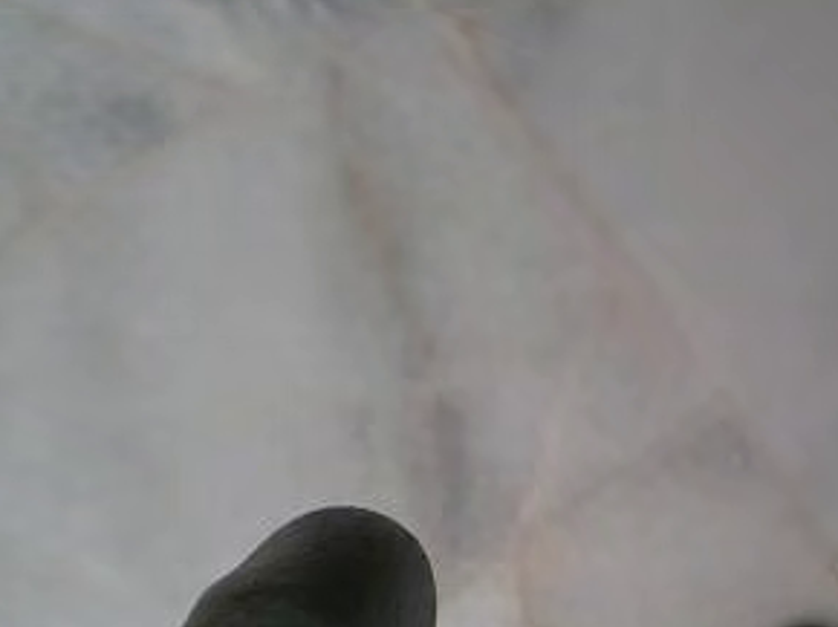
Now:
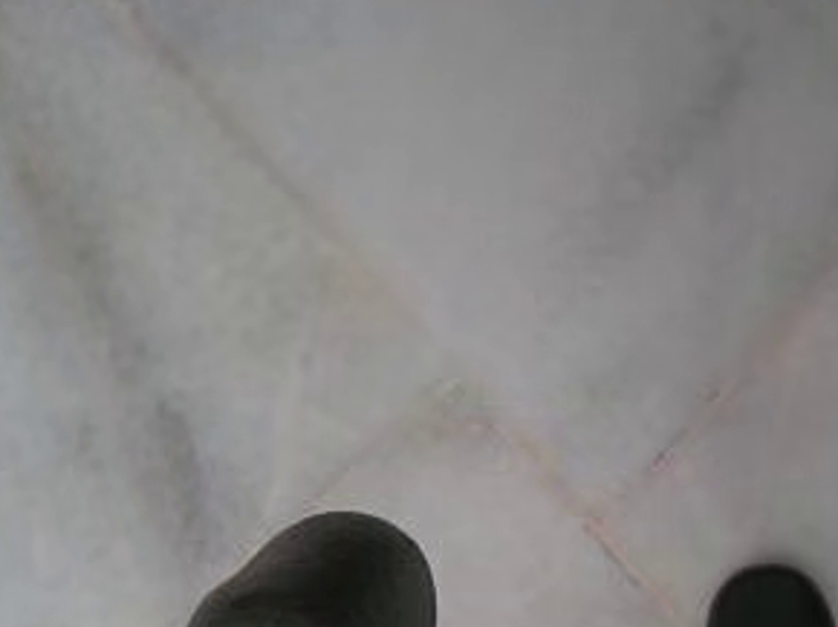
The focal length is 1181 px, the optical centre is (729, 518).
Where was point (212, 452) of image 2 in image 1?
[481, 452]
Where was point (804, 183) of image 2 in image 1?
out of view
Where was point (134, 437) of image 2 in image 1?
[409, 430]
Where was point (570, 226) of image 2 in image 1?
out of view
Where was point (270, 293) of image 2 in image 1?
[559, 312]
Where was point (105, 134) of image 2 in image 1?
[430, 151]
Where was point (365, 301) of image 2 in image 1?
[647, 331]
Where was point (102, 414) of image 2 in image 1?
[383, 405]
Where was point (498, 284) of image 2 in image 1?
[773, 330]
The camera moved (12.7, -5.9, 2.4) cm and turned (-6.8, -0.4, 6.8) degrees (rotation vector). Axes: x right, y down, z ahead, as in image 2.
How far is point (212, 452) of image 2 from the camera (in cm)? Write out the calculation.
Match in image 1: (481, 452)
Lens distortion: small
Without the rotation = (481, 452) rotated by (6.8, 0.4, -6.8) degrees = (472, 340)
Disparity in x = 472 - 212 = 260 px
Pixels from centre = 472 - 729 = -257 px
Depth = (focal length * move right - pixels from centre * move ahead) / disparity = (1181 * 12.7 - (-257) * 2.4) / 260 = (14998.7 - (-616.8)) / 260 = 15615.5 / 260 = 60.1 cm
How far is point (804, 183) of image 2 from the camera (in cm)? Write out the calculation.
Match in image 1: out of view, so can't triangulate
Depth ~ 58.4 cm
